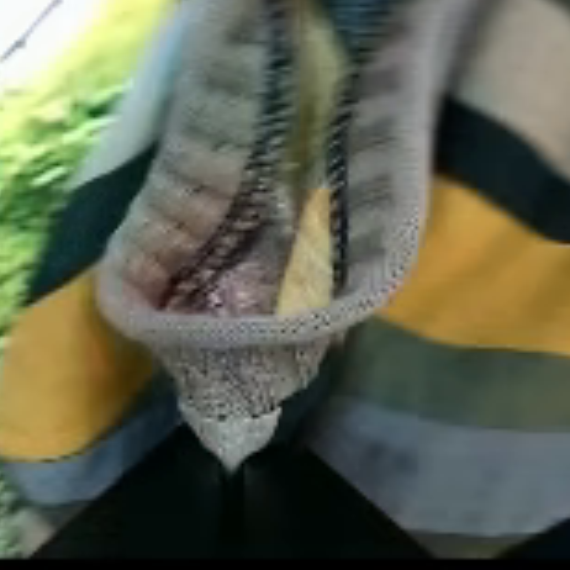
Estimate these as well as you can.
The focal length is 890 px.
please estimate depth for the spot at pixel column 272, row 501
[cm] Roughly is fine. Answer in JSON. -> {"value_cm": 11}
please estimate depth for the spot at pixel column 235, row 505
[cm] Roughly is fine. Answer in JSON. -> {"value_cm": 11}
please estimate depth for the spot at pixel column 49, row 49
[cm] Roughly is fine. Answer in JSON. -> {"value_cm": 16}
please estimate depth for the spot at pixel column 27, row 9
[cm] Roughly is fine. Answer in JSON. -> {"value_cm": 15}
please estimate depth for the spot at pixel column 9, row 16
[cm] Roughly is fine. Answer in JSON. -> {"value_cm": 15}
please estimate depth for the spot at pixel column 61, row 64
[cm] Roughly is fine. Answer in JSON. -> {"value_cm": 16}
